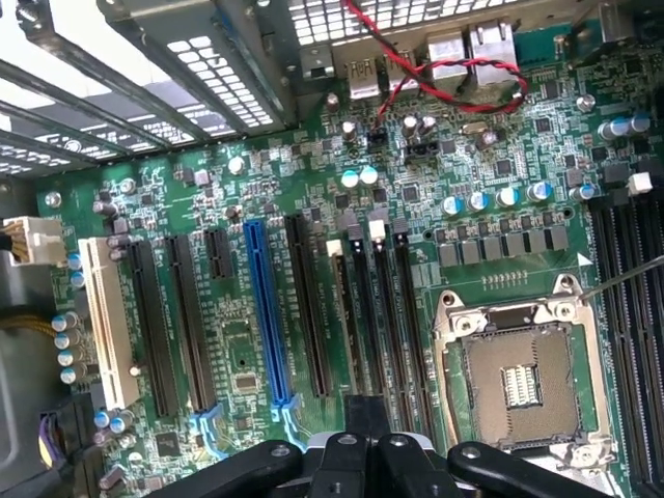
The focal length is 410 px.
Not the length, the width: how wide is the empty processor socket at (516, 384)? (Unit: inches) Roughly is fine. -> 2 in.
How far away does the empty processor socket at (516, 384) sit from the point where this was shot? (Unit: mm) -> 198 mm.
